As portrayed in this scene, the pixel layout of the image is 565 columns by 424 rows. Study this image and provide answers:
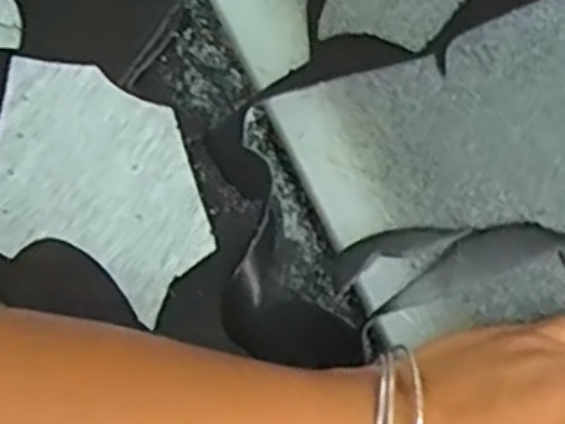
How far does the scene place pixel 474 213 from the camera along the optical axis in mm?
386

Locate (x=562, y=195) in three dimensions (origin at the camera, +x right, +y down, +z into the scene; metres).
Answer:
(0.130, -0.007, 0.385)

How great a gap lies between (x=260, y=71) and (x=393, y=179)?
8.5cm

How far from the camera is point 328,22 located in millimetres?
412

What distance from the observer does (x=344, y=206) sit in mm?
390

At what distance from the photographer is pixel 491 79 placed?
403 mm

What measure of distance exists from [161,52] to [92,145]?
0.064 m

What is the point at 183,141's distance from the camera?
0.433m

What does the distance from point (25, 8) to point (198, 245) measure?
15.6 cm

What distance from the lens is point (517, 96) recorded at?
400 mm

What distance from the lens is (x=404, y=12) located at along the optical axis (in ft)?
1.356

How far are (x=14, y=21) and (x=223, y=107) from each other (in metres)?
0.116

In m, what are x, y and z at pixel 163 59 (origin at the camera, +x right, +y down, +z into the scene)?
(-0.062, -0.080, 0.451)

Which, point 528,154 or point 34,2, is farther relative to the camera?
point 34,2

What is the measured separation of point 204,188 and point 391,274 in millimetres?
108

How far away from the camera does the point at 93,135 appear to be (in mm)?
429

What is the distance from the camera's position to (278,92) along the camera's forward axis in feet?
1.334

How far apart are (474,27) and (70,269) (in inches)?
8.86

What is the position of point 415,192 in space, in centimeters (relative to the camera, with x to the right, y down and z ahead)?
(6.2, -0.9, 38.9)
